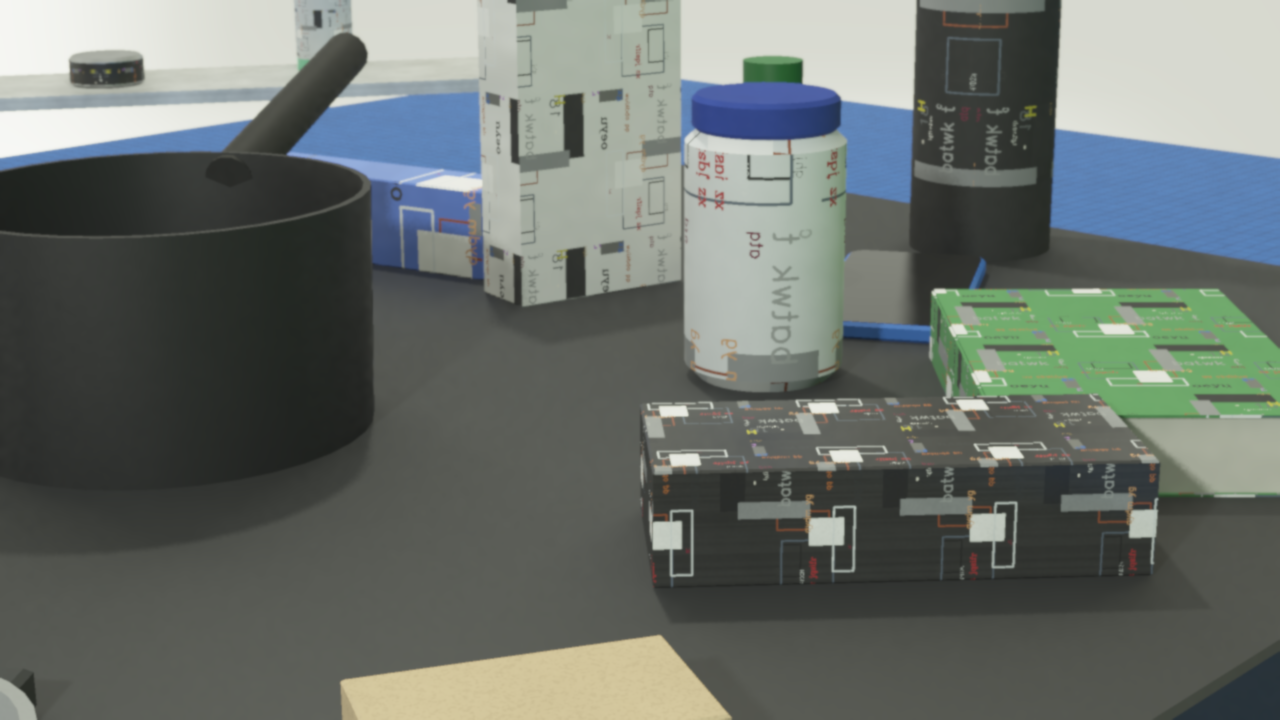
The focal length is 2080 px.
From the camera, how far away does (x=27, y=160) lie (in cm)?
543.4

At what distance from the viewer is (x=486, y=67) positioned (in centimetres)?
100.5

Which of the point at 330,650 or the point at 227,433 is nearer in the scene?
the point at 330,650

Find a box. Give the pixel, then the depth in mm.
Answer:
(894, 490), 664 mm

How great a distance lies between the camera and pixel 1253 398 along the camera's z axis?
2.492 ft

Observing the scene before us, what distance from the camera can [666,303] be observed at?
3.347ft

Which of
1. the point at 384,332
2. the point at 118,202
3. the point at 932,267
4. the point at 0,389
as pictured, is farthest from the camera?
the point at 932,267

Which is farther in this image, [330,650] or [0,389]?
[0,389]

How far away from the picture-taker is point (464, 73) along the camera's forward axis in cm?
248.8

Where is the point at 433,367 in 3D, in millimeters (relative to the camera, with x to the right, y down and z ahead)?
(-91, 3, 915)

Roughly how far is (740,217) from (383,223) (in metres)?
0.298

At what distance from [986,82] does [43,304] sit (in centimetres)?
52.8

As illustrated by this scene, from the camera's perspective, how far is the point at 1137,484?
668 millimetres

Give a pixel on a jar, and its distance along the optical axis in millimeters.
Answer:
[764, 235], 852 millimeters

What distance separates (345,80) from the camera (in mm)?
1011

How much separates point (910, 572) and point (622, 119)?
407 millimetres

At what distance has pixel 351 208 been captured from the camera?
31.18 inches

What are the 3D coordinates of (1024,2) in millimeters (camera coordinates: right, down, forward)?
(197, -183, 1066)

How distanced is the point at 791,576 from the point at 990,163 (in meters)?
0.470
